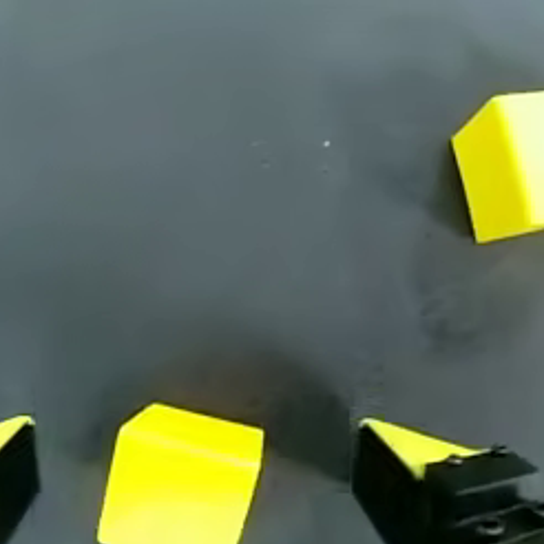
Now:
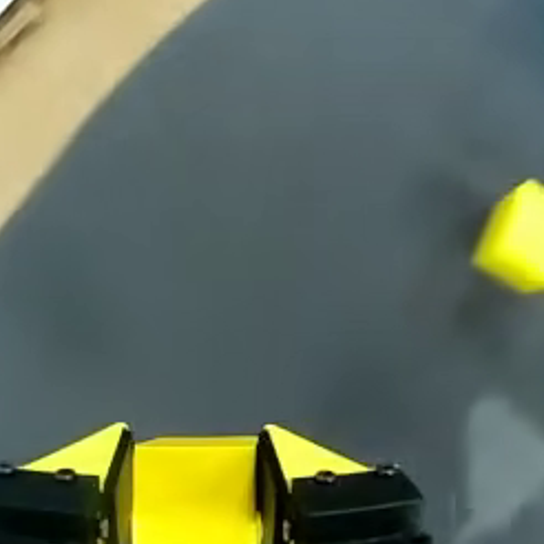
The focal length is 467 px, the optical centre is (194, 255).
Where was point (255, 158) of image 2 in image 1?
out of view
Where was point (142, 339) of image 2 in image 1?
[86, 218]
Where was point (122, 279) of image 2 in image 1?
[58, 134]
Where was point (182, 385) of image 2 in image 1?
[150, 286]
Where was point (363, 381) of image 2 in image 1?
[434, 264]
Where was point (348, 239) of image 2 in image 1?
[388, 63]
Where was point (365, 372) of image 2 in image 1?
[436, 250]
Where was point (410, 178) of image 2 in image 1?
out of view
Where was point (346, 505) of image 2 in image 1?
on the gripper
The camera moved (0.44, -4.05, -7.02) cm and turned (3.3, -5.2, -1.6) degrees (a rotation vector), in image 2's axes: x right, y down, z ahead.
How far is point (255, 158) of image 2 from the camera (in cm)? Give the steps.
Same point in image 1: out of view, so can't triangulate
Depth by eye ≈ 20.2 cm
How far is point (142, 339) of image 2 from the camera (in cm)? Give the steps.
Same point in image 1: (86, 218)
Lens distortion: small
Without the rotation = (86, 218) rotated by (-3.3, 5.2, 1.6) degrees = (131, 243)
Parallax in y = 243 - 339 = -96 px
Pixels from centre = 243 - 255 = -12 px
Depth = (focal length * move down - pixels from centre * move ahead) / parallax = (467 * (-4.05) - (-12) * (-7.02)) / (-96) = (-1891.35 - 84.24) / (-96) = -1975.59 / (-96) = 20.6 cm
